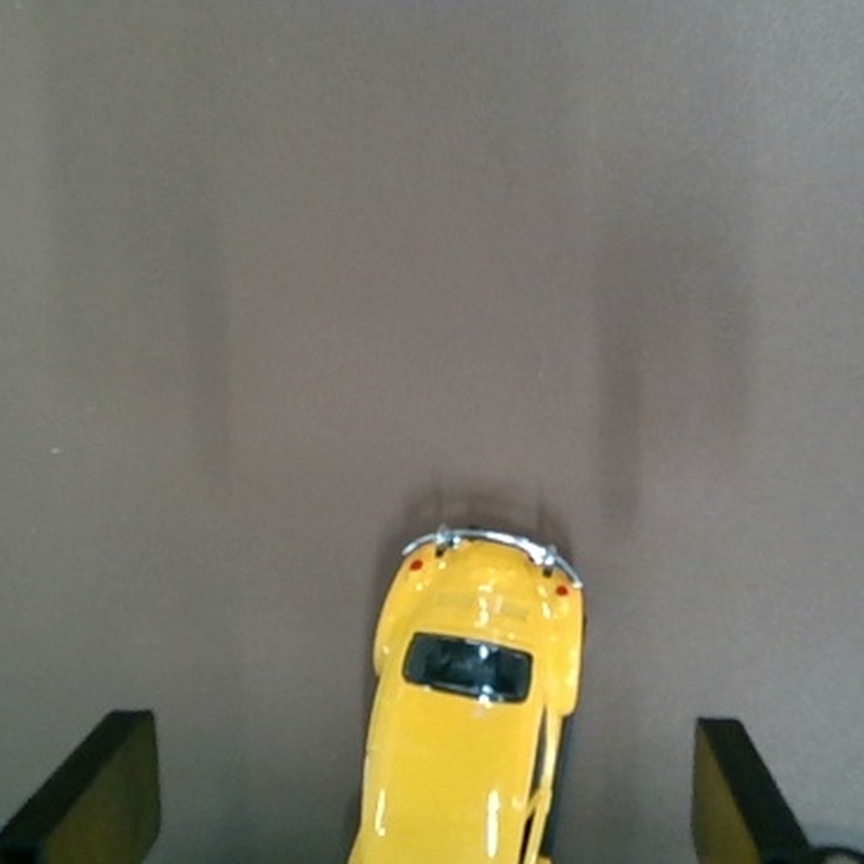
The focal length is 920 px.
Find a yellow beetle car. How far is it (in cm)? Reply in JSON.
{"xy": [480, 624], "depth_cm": 18.3}
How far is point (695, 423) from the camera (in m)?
0.20
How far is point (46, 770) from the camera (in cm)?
23.0
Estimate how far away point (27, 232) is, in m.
0.21
